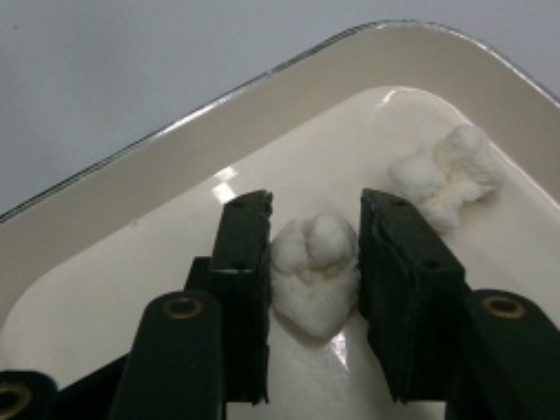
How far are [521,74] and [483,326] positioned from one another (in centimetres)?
7.7

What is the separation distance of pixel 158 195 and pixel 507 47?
11.4 cm

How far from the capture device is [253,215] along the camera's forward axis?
0.295ft

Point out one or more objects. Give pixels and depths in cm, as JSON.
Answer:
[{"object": "shallow tray", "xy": [138, 208], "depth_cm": 12.0}]

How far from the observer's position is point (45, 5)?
161 mm

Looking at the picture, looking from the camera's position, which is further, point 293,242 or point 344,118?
point 344,118

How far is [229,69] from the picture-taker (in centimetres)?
14.6

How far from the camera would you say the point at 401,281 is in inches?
2.93

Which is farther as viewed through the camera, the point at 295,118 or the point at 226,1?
the point at 226,1

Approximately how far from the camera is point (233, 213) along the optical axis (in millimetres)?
90

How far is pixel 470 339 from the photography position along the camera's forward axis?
0.216 feet

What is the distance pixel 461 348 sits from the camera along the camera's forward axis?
0.068 metres

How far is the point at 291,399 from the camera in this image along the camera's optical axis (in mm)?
101

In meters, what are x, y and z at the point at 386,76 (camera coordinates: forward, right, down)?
(0.135, 0.030, -0.038)

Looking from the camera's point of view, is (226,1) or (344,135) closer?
(344,135)

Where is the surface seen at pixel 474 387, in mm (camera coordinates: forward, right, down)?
(66, 27, 24)

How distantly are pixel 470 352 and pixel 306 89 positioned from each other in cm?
8.3

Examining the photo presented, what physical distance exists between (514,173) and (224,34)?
0.095 m
